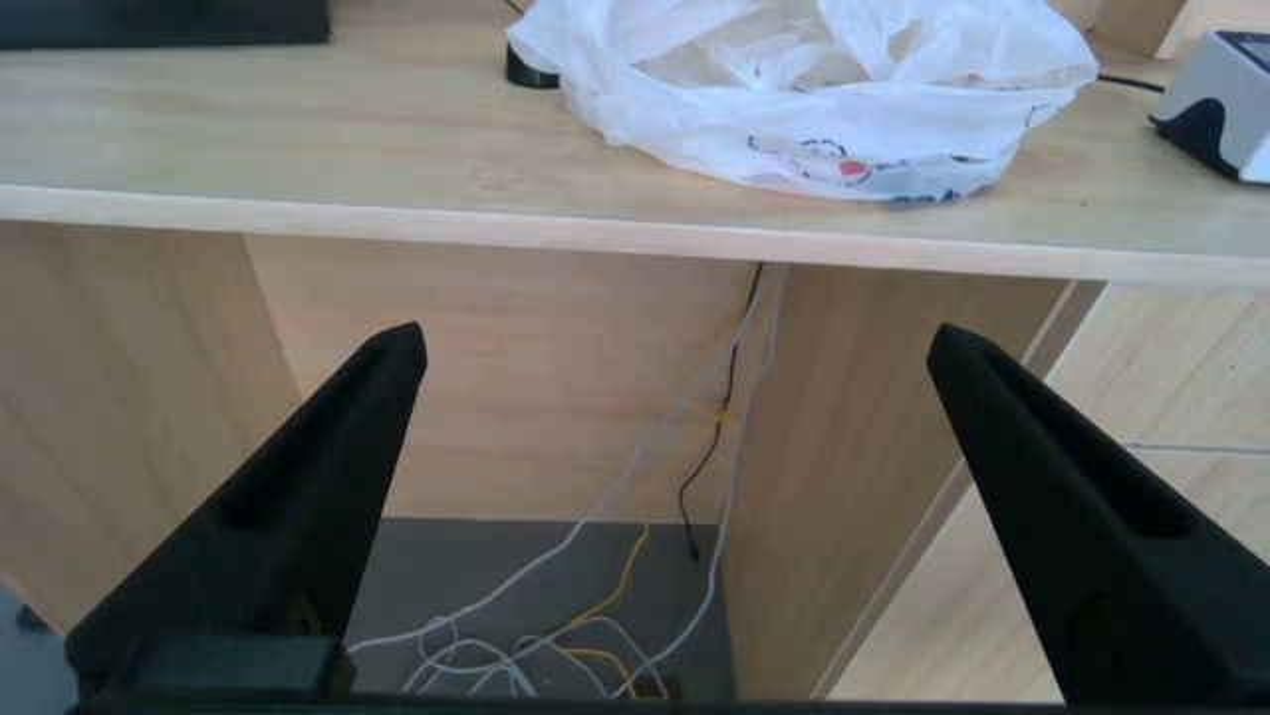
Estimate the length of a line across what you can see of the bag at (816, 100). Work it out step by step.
Actual size ≈ 29.0 cm
Edge pixels: (566, 100), (1070, 100)
Apparent size = 1070 - 566 = 504 px
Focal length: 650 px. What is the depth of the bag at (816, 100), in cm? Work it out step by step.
Depth = focal length × actual size / apparent size = 650 × 29.0 / 504 = 37.4 cm
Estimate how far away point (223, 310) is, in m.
0.814
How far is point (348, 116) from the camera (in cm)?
39.9
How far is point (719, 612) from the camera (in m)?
1.161
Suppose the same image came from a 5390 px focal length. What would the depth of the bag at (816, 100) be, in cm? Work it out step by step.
Depth = focal length × actual size / apparent size = 5390 × 29.0 / 504 = 310.1 cm
